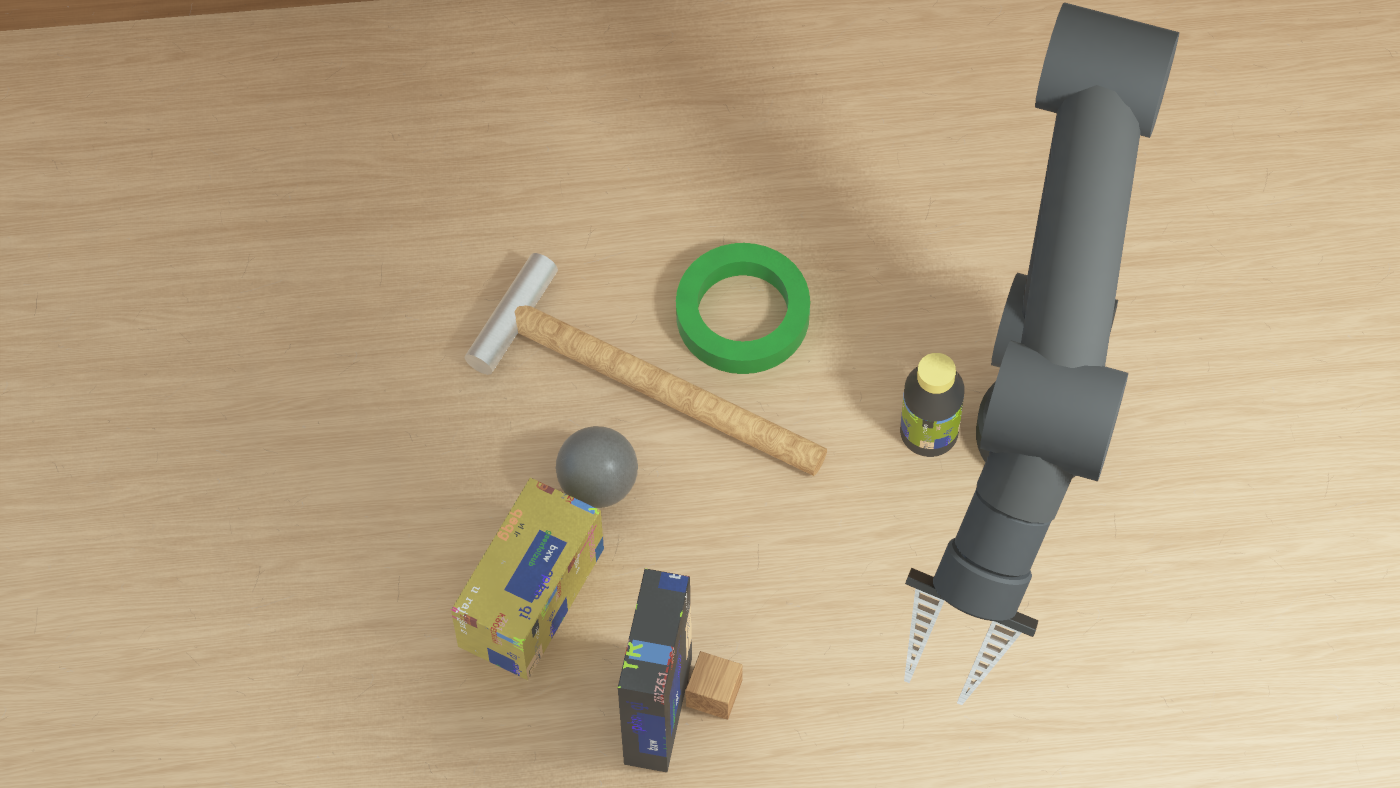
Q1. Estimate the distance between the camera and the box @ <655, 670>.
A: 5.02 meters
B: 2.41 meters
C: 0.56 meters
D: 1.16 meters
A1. B

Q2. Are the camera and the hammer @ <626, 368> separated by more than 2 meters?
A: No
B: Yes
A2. B

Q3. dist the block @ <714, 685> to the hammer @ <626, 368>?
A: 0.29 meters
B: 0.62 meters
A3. A

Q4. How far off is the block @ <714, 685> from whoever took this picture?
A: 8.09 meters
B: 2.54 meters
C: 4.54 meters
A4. B

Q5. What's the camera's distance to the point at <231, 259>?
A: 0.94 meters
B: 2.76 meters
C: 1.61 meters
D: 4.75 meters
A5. B

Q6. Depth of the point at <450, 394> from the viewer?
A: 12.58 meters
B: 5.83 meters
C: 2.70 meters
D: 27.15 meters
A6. C

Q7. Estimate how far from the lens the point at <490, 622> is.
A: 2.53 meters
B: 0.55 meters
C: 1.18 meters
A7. A

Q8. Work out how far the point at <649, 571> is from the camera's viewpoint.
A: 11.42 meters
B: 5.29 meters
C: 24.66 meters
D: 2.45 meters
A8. D

